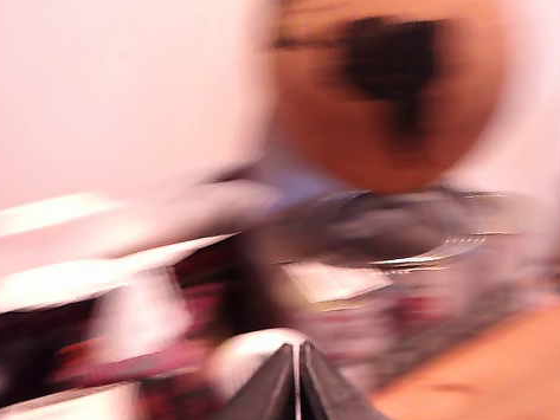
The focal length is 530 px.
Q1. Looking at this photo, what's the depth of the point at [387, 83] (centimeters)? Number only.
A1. 42.7

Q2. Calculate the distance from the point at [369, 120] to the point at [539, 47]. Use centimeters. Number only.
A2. 51.3

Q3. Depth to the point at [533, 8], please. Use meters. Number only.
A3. 0.784

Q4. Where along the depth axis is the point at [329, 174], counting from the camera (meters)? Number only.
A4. 0.476

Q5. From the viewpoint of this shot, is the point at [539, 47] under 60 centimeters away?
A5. No

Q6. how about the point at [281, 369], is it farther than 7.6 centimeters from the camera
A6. Yes

